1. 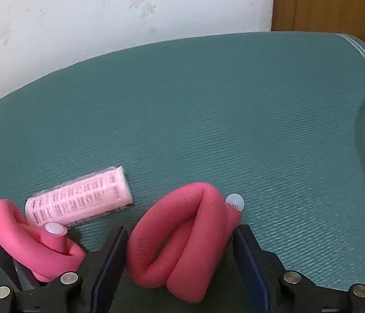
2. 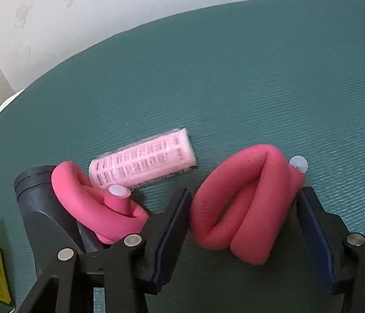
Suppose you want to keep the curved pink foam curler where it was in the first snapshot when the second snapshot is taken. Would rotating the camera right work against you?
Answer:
no
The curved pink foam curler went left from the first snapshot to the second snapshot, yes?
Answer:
no
